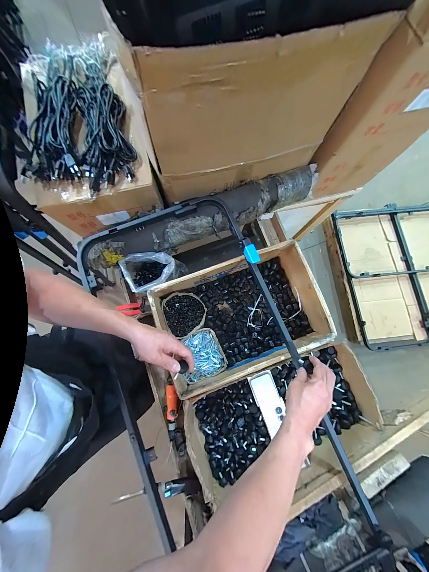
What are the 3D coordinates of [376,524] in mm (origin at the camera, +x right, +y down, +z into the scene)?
(398, 586, 467)

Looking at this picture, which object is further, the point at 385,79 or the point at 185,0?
the point at 385,79

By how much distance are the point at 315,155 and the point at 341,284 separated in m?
1.097

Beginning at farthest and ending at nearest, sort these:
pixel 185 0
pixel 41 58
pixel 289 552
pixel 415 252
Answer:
1. pixel 415 252
2. pixel 41 58
3. pixel 289 552
4. pixel 185 0

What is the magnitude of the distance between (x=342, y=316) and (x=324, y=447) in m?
1.066

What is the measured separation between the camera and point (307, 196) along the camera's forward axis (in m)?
0.756

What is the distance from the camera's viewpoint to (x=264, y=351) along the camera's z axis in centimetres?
69.8

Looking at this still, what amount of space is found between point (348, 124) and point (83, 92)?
0.811 metres

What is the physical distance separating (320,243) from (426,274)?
77.3cm

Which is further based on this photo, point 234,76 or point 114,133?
point 114,133

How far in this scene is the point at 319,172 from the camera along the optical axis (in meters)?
0.702

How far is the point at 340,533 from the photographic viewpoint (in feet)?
1.655

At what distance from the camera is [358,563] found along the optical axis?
17.69 inches

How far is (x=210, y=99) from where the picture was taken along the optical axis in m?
0.390

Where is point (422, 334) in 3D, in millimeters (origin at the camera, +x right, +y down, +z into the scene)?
(1483, 345, 1355)

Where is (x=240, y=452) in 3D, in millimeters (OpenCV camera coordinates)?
(91, 573, 654)

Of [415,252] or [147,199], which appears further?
[415,252]

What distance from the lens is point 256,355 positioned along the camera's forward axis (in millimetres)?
690

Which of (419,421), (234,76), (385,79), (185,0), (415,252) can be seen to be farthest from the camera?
(415,252)

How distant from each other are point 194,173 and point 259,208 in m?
0.249

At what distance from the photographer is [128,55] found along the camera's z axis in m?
0.305

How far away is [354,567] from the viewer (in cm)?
45.1

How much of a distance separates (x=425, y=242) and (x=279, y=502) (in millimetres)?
2029
